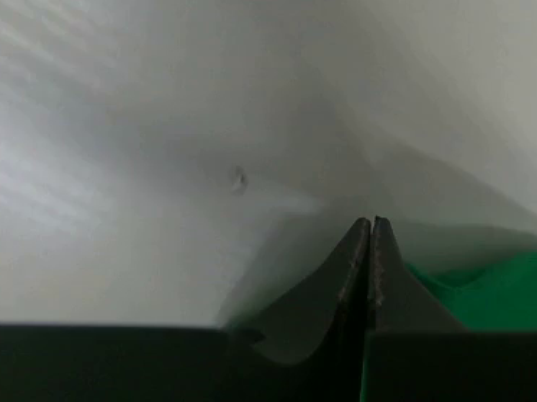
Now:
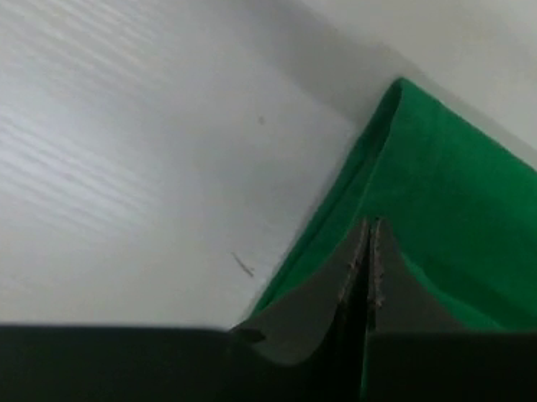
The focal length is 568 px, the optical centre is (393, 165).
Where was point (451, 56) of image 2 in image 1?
hidden
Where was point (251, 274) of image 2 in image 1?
out of view
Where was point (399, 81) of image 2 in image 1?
out of view
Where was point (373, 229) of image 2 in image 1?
on the gripper
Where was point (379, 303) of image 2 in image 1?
on the gripper
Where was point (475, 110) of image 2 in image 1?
out of view
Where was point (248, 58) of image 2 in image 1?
out of view
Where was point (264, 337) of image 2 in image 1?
on the gripper
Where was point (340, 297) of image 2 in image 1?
on the gripper
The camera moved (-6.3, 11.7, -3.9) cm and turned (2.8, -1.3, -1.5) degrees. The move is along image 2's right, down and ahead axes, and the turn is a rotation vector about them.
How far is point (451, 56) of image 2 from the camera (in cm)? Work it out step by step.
In image 1: hidden, so can't triangulate
Depth by eye ~ 20.9 cm
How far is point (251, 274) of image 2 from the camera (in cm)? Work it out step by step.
In image 1: out of view, so can't triangulate
Depth by eye ~ 21.8 cm
